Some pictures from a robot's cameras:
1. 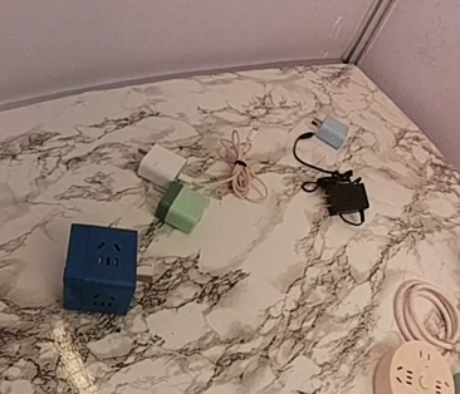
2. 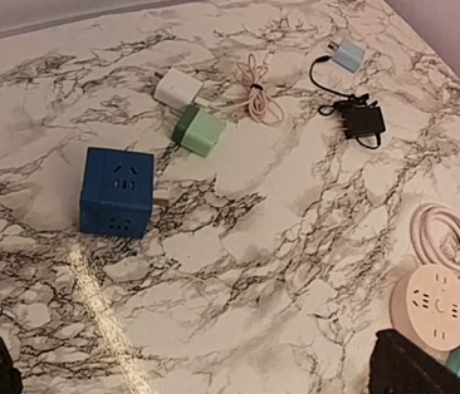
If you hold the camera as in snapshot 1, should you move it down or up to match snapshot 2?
down
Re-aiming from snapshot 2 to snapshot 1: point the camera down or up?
up
